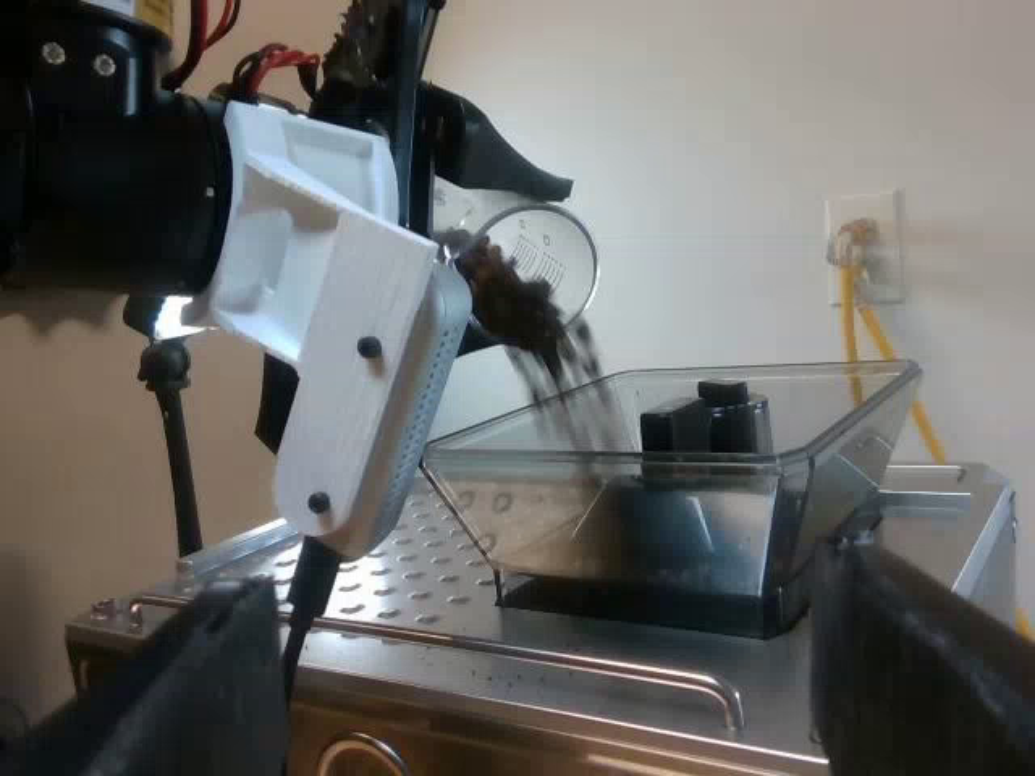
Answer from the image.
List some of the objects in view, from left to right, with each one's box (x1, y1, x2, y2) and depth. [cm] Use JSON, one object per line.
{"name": "stainless steel espresso machine", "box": [68, 362, 1016, 776], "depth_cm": 33.3}
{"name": "black stand", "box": [137, 340, 202, 556], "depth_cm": 109.0}
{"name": "white wall outlet", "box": [826, 191, 906, 306], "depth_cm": 103.9}
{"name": "yellow cable", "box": [839, 267, 864, 407], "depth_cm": 104.6}
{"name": "yellow cable", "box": [859, 307, 946, 464], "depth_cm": 103.3}

